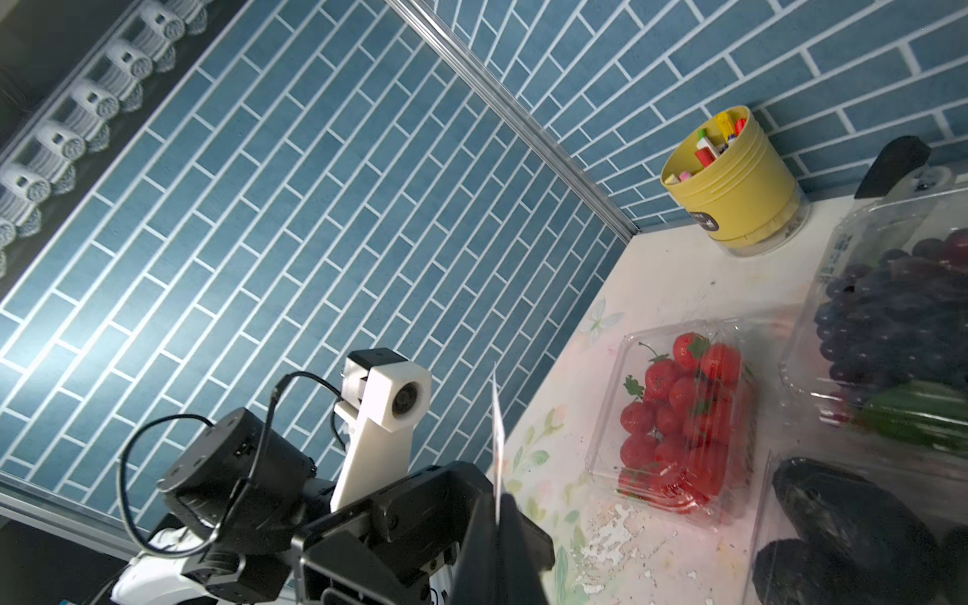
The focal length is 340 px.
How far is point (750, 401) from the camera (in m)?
0.353
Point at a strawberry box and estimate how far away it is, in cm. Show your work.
Location: (670, 452)
Edges: (665, 510), (679, 324)
Apparent size = √((679 − 665)² + (510 − 324)²) = 187 px
Actual size ≈ 19.5 cm
Distance from the camera = focal length × actual size ÷ apparent size = 340 × 19.5 ÷ 187 = 35.5 cm
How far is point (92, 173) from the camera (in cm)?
55.2
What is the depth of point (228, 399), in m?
0.631
